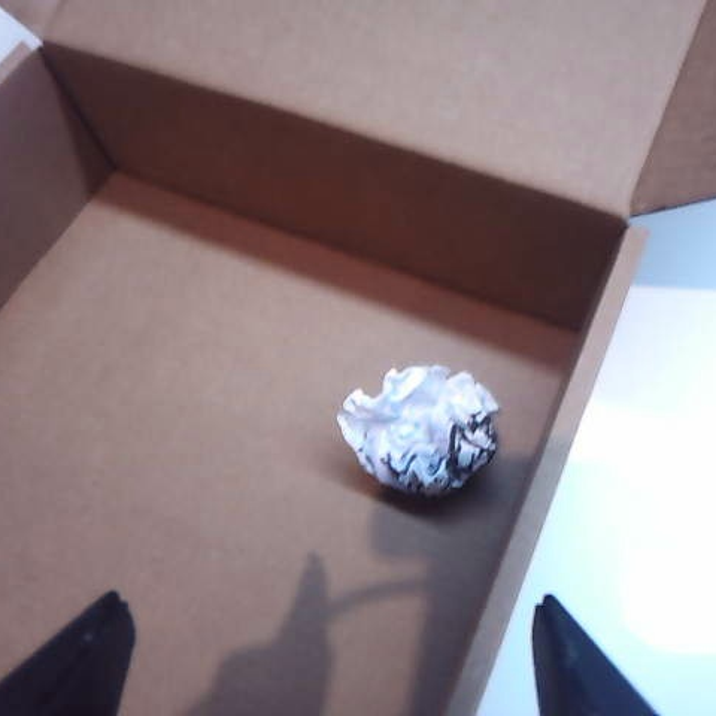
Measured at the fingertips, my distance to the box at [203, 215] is 7.8 inches.
